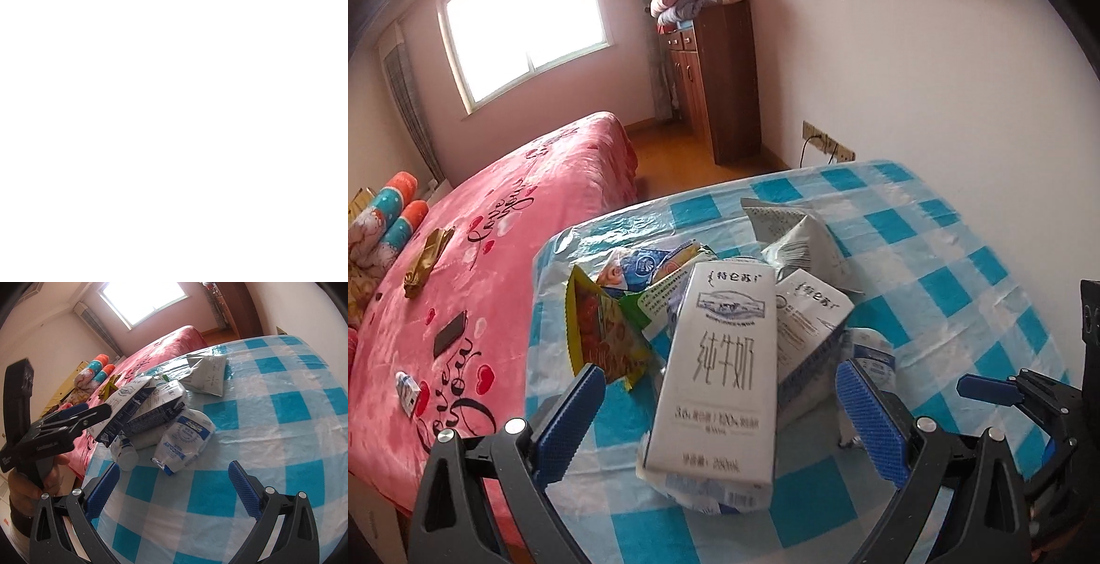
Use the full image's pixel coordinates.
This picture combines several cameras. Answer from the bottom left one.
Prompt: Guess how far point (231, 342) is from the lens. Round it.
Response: Somewhere near 0.30 meters.

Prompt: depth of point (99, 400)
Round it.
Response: That's 1.14 meters.

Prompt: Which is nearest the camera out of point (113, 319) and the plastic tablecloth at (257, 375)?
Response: I'd say the plastic tablecloth at (257, 375).

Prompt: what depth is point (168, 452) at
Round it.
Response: 0.17 meters or so.

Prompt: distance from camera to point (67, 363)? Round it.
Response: Maybe 1.77 meters.

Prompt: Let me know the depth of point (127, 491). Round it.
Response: It's roughly 0.20 meters from the lens.

